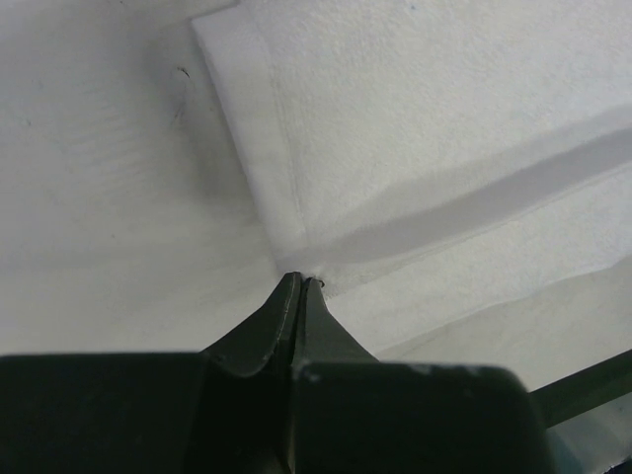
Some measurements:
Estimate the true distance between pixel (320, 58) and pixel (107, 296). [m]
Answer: 0.139 m.
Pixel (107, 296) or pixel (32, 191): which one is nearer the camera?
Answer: Pixel (32, 191).
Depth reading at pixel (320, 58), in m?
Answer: 0.140 m.
